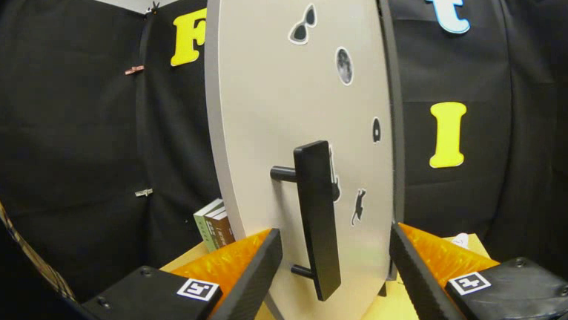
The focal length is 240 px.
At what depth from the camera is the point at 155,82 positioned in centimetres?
96.6

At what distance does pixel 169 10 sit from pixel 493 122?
5.103 feet

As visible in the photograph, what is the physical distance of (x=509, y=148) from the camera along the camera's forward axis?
2.206 feet

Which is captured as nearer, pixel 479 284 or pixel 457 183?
pixel 479 284

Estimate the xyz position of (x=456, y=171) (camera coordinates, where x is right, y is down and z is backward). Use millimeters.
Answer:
(659, 77, -776)

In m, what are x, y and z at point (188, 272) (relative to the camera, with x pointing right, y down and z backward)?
(-0.050, 0.065, -0.103)

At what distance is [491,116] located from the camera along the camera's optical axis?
2.196ft

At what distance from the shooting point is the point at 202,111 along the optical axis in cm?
92.7

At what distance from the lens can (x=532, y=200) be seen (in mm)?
570

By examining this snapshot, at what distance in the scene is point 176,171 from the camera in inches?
41.63

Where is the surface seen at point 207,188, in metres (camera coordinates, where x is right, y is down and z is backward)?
(-0.337, 0.146, -1.024)

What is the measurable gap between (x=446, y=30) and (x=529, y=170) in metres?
0.73

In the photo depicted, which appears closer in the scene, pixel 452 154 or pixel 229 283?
pixel 229 283

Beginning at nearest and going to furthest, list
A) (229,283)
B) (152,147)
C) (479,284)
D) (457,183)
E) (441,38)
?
(479,284), (229,283), (441,38), (457,183), (152,147)

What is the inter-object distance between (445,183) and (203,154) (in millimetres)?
984

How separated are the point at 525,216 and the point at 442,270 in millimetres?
1058

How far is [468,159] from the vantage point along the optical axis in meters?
0.75

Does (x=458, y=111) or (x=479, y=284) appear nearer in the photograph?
(x=479, y=284)

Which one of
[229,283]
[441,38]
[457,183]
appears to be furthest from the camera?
[457,183]

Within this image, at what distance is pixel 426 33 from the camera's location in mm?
668

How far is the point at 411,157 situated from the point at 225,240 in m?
0.74

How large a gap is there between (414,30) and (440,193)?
2.456ft

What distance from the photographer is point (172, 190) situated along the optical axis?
3.577 feet
